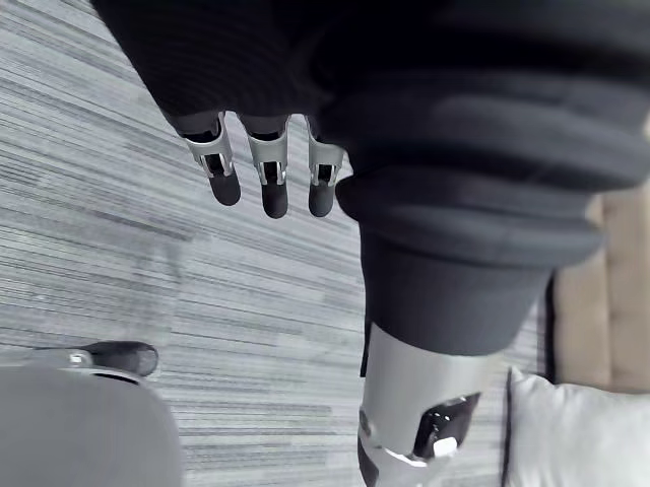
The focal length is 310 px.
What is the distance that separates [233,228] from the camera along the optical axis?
0.61 m

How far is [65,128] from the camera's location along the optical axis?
0.50 m

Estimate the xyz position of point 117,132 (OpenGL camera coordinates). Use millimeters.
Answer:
(-372, 208, -530)

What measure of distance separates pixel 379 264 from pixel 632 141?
0.05 m

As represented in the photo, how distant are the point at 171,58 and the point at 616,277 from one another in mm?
1458

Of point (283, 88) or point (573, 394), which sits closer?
point (283, 88)

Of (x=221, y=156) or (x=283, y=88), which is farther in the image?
(x=221, y=156)

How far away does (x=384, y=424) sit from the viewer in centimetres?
8.4

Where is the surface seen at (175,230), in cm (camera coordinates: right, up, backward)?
(-28.5, 4.0, -55.5)

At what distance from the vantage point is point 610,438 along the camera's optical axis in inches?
34.17

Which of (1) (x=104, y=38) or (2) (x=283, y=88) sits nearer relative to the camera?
(2) (x=283, y=88)

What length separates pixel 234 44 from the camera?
0.06 m

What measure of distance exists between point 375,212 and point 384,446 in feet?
0.22

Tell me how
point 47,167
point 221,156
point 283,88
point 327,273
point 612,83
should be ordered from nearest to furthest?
point 612,83 < point 283,88 < point 221,156 < point 47,167 < point 327,273

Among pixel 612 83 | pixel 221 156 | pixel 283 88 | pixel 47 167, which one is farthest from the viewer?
pixel 47 167

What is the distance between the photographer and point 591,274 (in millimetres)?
1157

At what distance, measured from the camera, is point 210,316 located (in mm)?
570

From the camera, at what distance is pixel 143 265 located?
52.6 cm

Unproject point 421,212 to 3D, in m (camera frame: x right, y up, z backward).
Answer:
(0.017, 0.008, -0.058)

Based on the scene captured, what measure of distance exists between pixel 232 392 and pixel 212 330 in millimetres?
123

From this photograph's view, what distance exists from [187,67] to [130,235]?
54.5cm

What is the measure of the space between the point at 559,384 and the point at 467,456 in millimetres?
530

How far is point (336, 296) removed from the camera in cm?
70.7
